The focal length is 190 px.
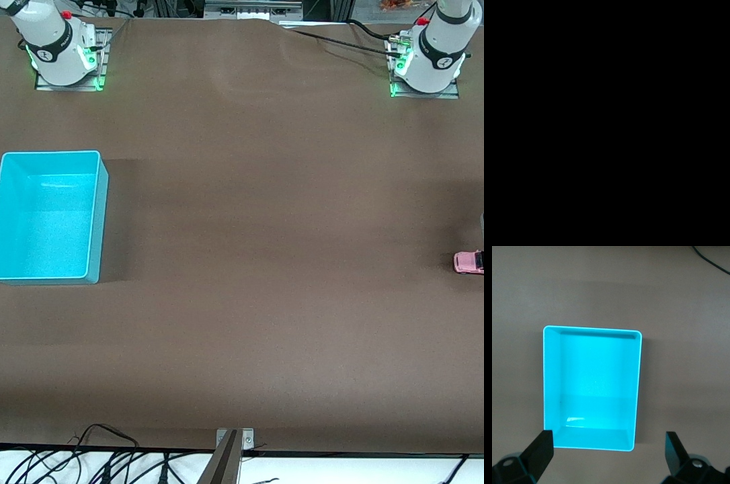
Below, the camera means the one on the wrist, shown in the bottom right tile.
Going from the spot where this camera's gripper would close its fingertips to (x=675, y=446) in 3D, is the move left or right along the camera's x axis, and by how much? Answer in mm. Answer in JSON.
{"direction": "right", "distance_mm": 42}

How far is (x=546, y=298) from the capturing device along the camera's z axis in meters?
0.519

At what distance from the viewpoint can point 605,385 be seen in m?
0.553

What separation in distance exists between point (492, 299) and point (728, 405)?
28.09 inches

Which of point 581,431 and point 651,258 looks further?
point 581,431

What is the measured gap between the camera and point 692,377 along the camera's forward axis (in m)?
0.523

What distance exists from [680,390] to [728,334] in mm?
203

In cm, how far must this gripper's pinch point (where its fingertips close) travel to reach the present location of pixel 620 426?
42.0

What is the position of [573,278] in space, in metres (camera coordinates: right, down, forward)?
(-0.098, -0.225, 0.509)

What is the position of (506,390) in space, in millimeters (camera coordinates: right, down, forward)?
(-297, 74, 562)

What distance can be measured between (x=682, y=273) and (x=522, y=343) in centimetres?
47.0

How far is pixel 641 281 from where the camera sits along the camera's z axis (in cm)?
49.9

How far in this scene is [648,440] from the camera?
22.02 inches

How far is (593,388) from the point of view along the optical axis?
55.7cm

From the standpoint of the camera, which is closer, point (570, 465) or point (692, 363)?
point (692, 363)

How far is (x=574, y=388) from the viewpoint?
55.8 cm

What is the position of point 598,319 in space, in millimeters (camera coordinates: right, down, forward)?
(-32, -123, 520)

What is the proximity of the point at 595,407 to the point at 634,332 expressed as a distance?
25.6cm

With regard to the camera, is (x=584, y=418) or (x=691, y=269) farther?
(x=584, y=418)

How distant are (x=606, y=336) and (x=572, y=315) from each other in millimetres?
108

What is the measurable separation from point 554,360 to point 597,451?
0.300m

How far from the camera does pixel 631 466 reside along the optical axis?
57.5cm

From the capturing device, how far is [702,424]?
1.774 ft

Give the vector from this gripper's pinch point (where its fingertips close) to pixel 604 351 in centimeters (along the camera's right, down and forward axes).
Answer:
(-1.7, -9.7, 37.3)

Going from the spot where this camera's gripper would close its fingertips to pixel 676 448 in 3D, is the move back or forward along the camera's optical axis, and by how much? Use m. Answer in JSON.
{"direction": "back", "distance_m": 0.044}
